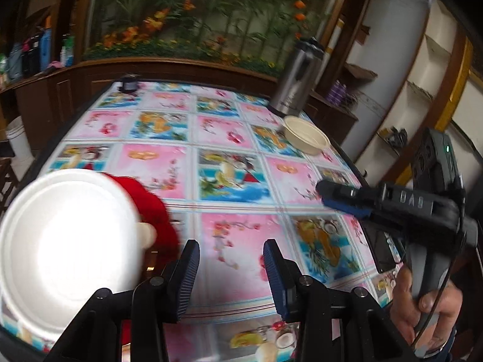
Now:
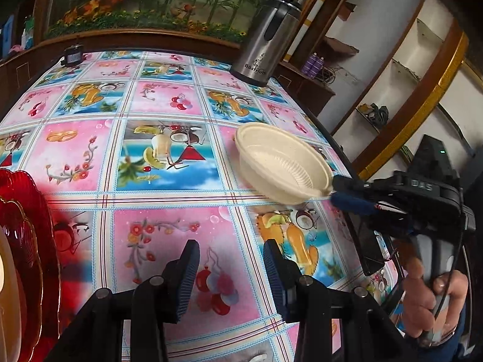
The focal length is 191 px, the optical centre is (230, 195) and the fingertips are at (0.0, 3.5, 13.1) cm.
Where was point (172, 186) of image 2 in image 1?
[239, 199]
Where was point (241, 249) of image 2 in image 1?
[288, 244]
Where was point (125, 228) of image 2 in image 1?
[210, 225]
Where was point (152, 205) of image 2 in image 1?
[227, 211]
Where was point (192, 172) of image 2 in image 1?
[252, 190]
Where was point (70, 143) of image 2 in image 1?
[153, 162]
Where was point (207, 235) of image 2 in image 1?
[266, 232]
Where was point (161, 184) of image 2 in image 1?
[232, 197]
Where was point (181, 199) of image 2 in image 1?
[246, 208]
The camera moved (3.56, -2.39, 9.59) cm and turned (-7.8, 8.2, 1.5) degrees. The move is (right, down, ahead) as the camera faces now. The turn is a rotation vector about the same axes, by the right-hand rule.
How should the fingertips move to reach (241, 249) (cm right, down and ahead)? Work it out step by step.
Same point in image 1: (288, 244)
Lens distortion: small
With the camera's turn undone = (288, 244) rotated by (7.8, -8.2, -1.5) degrees = (259, 215)
Shift in y = 215 − 249 = -34 px
Pixels from centre = 215 − 195 = 20 px
Depth = (focal length × move down − pixels from centre × move ahead) ÷ shift = (191 × (-2.39) − 20 × 9.59) ÷ (-34) = (-456.49 − 191.8) ÷ (-34) = -648.29 ÷ (-34) = 19.1 cm
Right of the camera ≈ 1.2 cm
Down from the camera ≈ 5.6 cm
Offset = (right, down, depth) − fingertips = (1.2, 5.6, 19.1) − (0.0, 3.5, 13.1) = (1.2, 2.1, 6.0) cm
Between the fingers? no
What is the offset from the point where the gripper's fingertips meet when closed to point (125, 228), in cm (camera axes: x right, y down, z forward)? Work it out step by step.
Same point in image 1: (210, 225)
Lens distortion: too large to triangulate
Estimated depth ≈ 15.8 cm
Right of the camera ≈ -9.9 cm
Down from the camera ≈ 3.1 cm
Offset = (right, down, depth) − fingertips = (-9.9, 3.1, 15.8) − (0.0, 3.5, 13.1) = (-9.9, -0.4, 2.7) cm
Between the fingers? no
